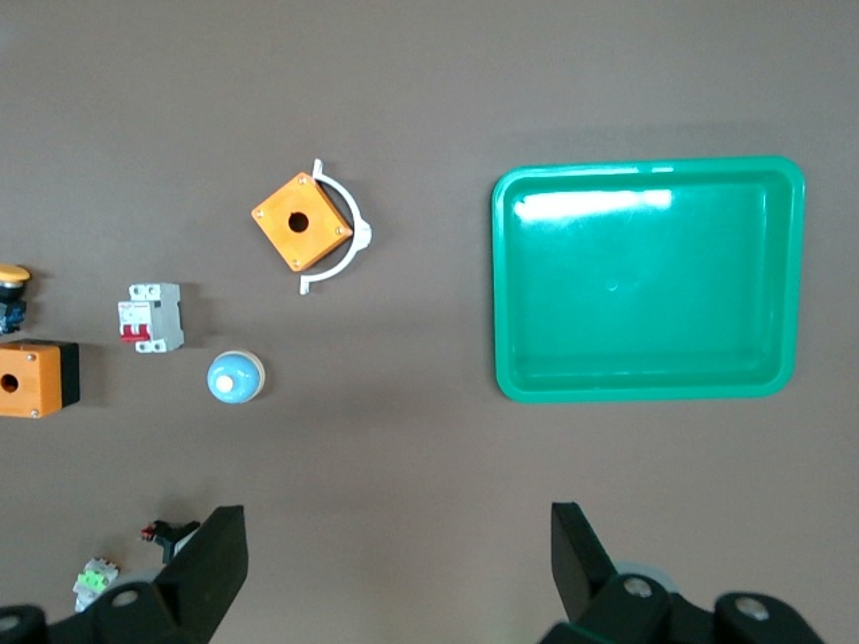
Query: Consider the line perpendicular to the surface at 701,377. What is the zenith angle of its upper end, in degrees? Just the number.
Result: 47
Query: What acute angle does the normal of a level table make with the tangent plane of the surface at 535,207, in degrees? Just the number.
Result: 90
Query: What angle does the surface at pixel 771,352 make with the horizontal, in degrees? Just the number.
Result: 62
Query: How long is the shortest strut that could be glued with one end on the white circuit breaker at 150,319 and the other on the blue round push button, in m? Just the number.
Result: 0.05
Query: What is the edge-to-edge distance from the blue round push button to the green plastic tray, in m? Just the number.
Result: 0.27
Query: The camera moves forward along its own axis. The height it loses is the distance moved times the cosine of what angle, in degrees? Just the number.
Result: 9
